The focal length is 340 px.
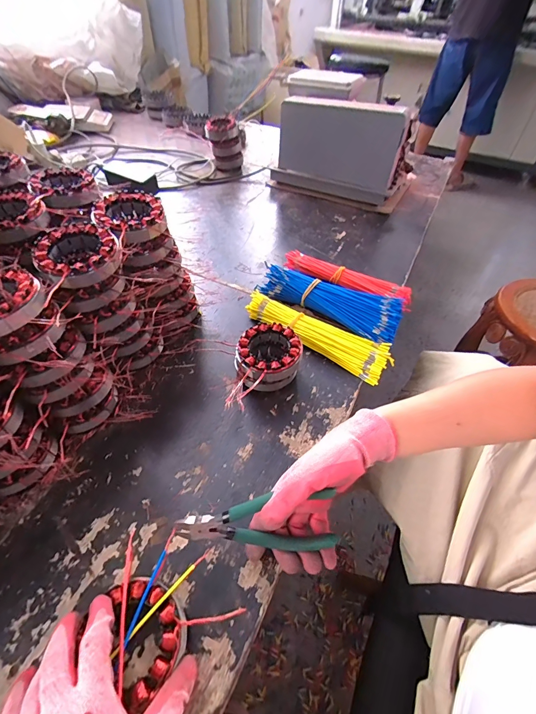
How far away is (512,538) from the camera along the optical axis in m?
0.41

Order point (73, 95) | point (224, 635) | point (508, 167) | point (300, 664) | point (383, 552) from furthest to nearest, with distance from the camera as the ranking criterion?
point (508, 167) > point (73, 95) > point (383, 552) > point (300, 664) > point (224, 635)

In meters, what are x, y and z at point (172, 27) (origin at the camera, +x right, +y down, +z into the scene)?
(-0.437, -1.500, 1.553)

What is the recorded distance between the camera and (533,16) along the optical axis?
5.571 feet

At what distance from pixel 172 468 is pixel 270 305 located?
289 mm

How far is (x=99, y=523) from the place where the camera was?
0.36 metres

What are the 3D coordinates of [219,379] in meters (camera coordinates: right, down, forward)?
(-0.070, 0.033, 0.497)

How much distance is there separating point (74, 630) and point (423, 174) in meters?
1.22

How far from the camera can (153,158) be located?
1.02m

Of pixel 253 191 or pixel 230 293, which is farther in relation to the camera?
pixel 253 191

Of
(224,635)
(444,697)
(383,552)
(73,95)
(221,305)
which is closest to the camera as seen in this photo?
(224,635)

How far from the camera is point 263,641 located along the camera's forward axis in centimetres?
72.9

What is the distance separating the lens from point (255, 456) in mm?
416

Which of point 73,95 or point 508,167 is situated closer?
point 73,95

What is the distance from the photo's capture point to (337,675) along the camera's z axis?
697 millimetres

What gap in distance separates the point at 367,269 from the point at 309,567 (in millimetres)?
555

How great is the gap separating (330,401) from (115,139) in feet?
3.87

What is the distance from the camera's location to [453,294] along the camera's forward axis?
152.5 cm

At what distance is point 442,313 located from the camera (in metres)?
1.46

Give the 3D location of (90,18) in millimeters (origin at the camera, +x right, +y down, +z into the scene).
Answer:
(-652, -1246, 1255)

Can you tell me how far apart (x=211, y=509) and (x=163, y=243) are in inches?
13.36

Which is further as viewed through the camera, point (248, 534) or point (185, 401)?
point (185, 401)

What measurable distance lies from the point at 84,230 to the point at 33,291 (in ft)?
0.34
